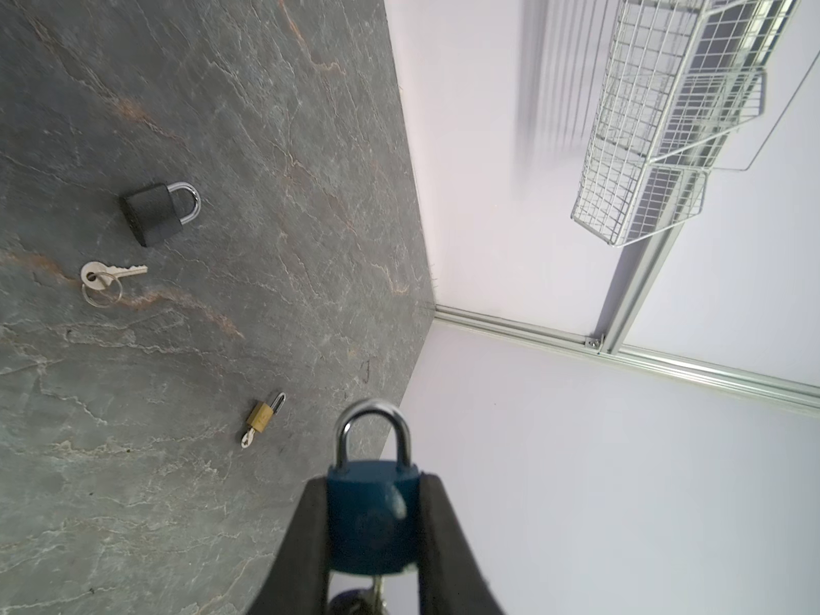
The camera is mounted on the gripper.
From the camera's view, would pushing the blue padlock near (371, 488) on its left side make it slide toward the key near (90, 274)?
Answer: no
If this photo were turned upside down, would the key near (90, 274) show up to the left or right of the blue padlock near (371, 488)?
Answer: right
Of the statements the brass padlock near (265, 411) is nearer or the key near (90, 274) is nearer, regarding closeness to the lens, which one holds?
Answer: the key is nearer
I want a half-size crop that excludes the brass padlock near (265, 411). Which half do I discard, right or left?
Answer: left
